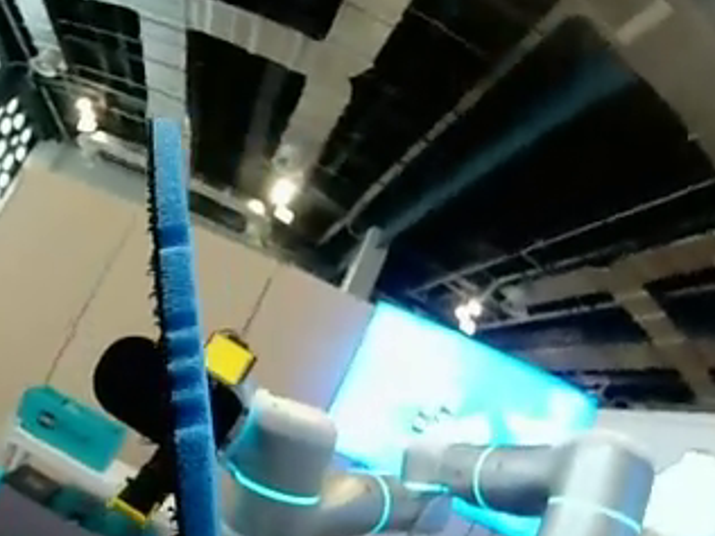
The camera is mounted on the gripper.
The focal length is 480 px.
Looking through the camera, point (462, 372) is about 188.0 cm away.
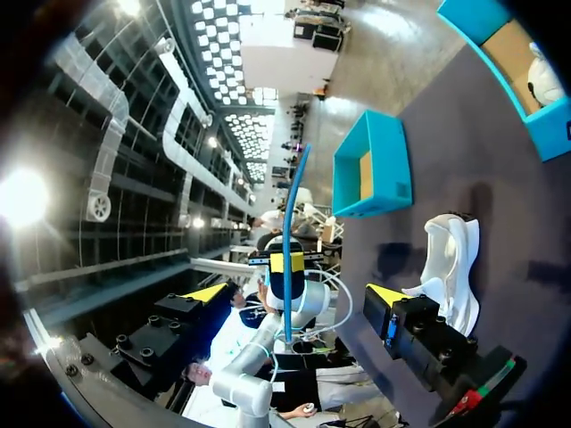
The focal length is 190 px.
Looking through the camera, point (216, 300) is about 8.8 cm away.
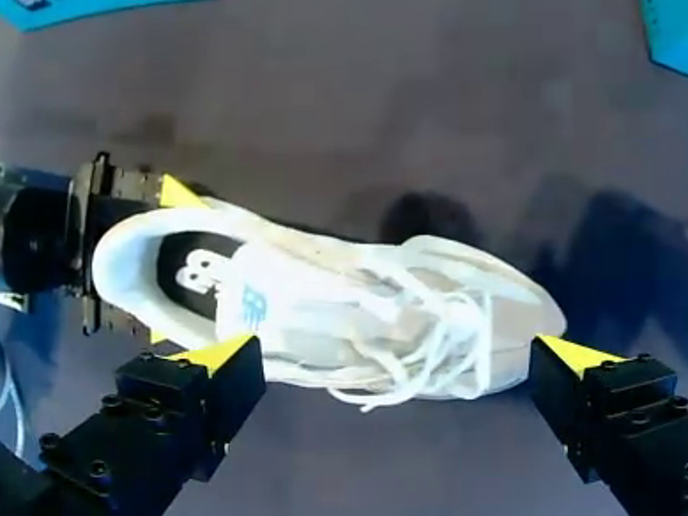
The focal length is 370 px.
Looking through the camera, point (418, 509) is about 28.0 cm away.
